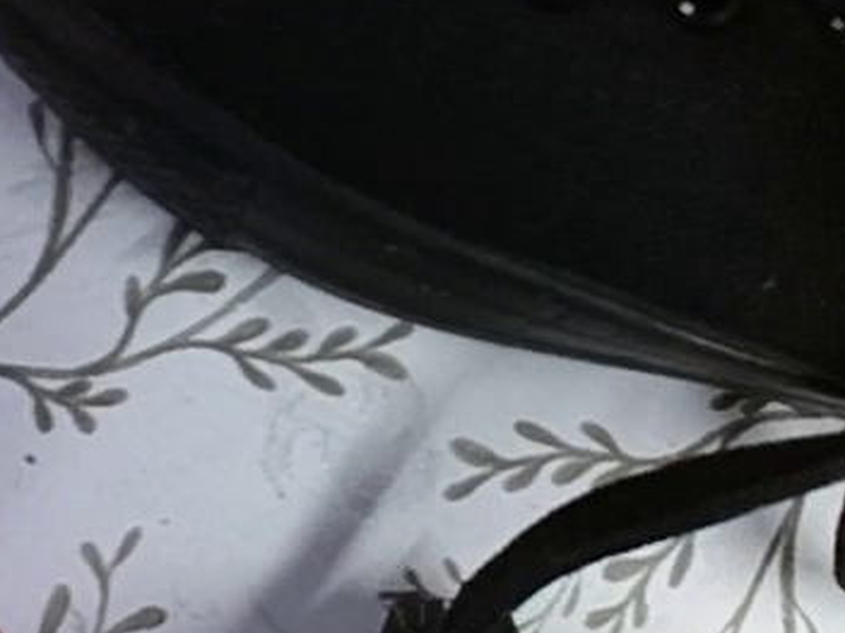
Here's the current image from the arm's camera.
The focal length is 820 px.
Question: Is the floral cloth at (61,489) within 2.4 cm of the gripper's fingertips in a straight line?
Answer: no

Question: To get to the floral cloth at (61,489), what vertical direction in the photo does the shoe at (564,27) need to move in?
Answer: down

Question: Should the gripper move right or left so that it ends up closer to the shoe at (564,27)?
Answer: right

